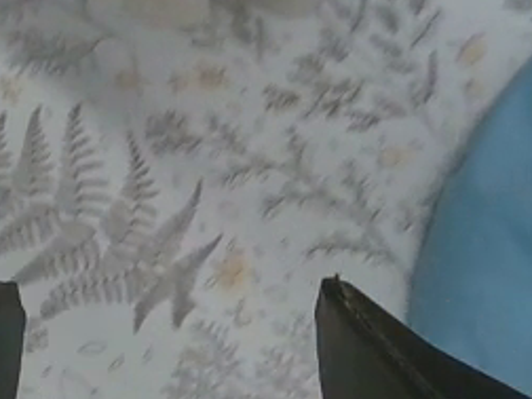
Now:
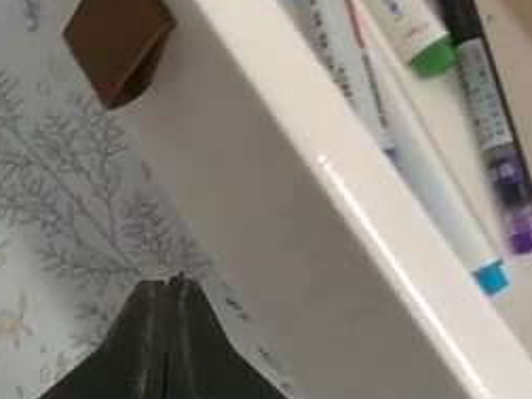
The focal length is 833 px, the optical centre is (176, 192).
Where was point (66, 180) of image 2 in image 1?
out of view
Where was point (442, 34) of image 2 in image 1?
out of view
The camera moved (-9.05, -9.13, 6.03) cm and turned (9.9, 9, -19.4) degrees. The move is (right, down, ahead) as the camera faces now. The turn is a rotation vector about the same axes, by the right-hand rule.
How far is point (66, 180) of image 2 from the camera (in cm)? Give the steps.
Match in image 1: out of view, so can't triangulate
Depth ≈ 36.9 cm
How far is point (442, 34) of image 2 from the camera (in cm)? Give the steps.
Match in image 1: out of view, so can't triangulate
Depth ≈ 21.6 cm
